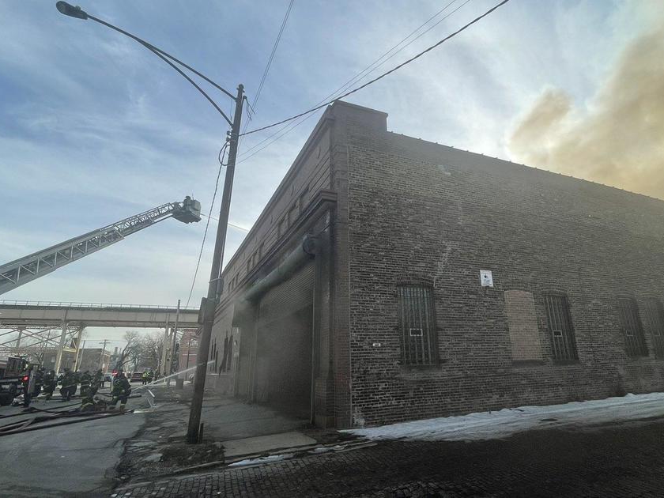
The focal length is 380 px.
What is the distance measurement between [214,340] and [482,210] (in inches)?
916

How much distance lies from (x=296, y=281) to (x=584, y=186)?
38.7 ft

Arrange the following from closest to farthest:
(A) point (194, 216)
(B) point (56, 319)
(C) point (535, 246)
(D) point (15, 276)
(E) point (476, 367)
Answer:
(E) point (476, 367) < (C) point (535, 246) < (D) point (15, 276) < (A) point (194, 216) < (B) point (56, 319)

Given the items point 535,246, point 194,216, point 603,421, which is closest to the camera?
point 603,421

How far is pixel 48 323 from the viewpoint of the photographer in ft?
154

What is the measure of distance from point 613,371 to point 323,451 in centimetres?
1025

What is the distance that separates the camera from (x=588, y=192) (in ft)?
45.7

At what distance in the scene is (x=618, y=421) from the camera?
7665mm

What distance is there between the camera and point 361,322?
9.21 metres

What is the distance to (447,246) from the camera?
10.7 m

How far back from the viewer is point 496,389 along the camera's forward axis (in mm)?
9709

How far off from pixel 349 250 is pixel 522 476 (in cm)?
622

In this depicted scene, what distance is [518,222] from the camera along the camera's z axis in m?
12.0

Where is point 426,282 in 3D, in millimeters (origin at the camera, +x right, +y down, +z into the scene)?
(2629, 916, 10130)

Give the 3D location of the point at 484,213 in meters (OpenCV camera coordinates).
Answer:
(4.96, -1.14, 11.66)

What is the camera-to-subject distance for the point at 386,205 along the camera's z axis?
34.6 feet

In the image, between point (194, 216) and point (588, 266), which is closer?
point (588, 266)

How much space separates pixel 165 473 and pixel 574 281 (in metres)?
12.4

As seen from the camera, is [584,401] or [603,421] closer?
[603,421]

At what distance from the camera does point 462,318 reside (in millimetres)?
10089

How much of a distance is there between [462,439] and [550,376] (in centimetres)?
520

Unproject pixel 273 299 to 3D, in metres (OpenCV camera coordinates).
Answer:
(-2.21, 2.00, 15.28)

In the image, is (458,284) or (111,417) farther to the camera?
(111,417)
